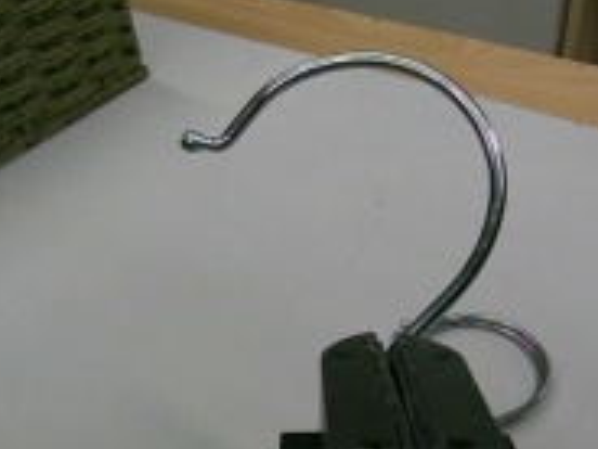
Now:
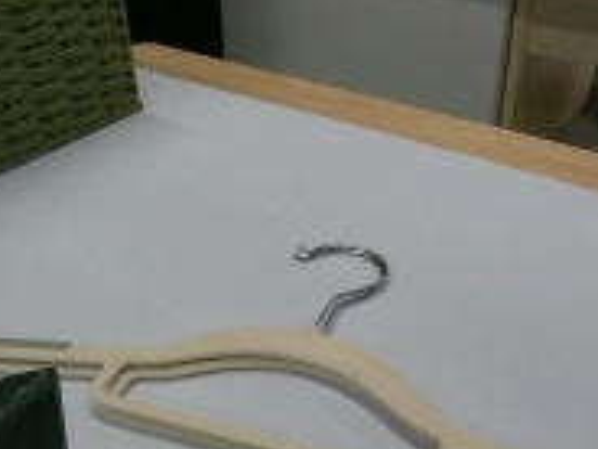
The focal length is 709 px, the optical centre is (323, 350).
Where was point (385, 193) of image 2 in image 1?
[511, 206]
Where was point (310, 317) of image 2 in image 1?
out of view
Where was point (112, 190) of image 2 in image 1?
[108, 215]
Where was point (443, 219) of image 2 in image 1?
out of view
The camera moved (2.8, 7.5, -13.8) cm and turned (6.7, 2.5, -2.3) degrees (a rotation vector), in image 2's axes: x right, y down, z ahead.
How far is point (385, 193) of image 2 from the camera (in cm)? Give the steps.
Same point in image 1: (511, 206)
Lens distortion: small
With the camera's turn undone = (511, 206) rotated by (-6.7, -2.5, 2.3) degrees = (479, 299)
Parallax in y = 299 - 193 = 106 px
Pixels from centre = 299 - 350 = -51 px
Depth = (focal length * move down - pixels from centre * move ahead) / parallax = (709 * 7.5 - (-51) * (-13.8)) / 106 = (5317.5 - 703.8) / 106 = 4613.7 / 106 = 43.5 cm
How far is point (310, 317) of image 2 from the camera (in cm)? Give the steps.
Same point in image 1: out of view, so can't triangulate
Estimated depth ≈ 34.6 cm
